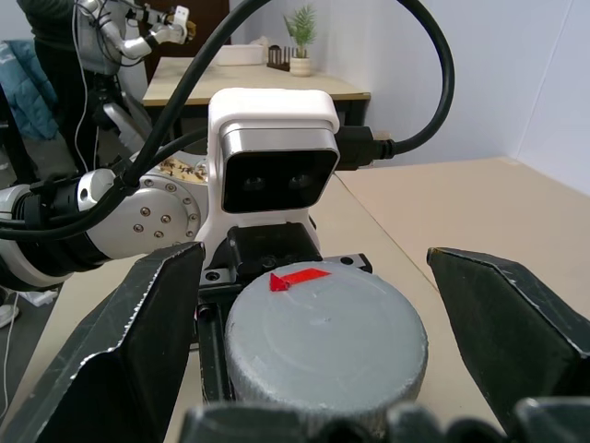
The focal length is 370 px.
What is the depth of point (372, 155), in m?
0.15
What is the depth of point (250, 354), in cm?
7.7
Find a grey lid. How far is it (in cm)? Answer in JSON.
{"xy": [335, 345], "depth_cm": 8.1}
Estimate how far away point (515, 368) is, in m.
0.07
